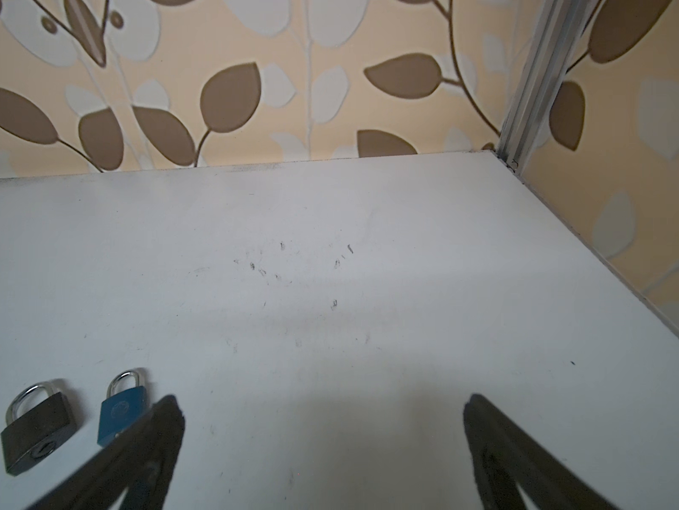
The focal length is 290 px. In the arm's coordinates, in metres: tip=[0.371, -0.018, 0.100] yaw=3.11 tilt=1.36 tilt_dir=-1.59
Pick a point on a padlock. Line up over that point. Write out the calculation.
Padlock: pixel (35, 432)
Where the gripper would land: (327, 491)
Gap right in the image ~ -0.174 m
Gap up in the image ~ 0.027 m
Image right, in the arm's axes = (cos(yaw), sin(yaw)) = (cos(3.11), sin(3.11)) = (-1.000, 0.032)
Image up, in the arm's axes = (-sin(yaw), cos(yaw)) = (-0.032, -1.000)
Move = gap right * image right + gap up * image up = -0.174 * (-1.000, 0.032) + 0.027 * (-0.032, -1.000) = (0.173, -0.033) m
Goal = tip + move = (0.371, -0.018) + (0.173, -0.033) = (0.544, -0.051) m
Length of the move = sqrt(0.173**2 + (-0.033)**2) = 0.176 m
Lined up already (within 0.02 m)? 0.176 >= 0.02, so no
